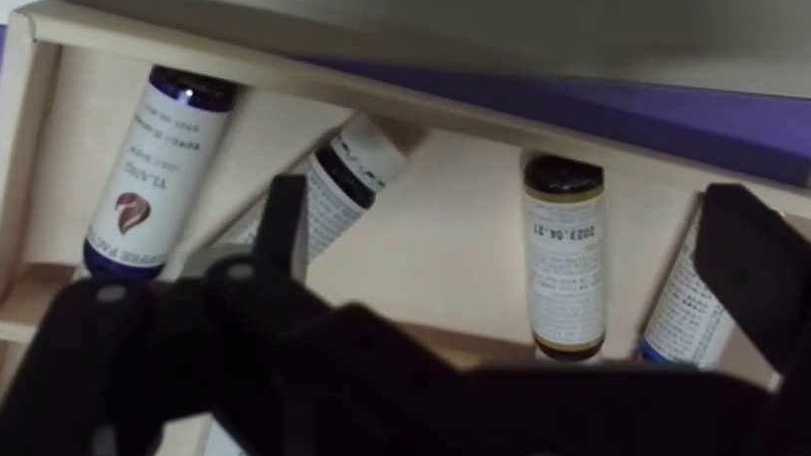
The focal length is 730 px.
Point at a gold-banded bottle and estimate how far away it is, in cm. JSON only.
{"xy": [565, 267], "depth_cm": 22.5}
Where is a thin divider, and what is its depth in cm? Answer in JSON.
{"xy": [26, 305], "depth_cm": 21.1}
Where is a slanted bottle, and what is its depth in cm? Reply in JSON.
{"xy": [335, 207], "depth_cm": 20.7}
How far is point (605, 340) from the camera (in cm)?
26.0
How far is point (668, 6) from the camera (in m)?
0.230
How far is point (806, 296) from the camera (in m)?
0.123
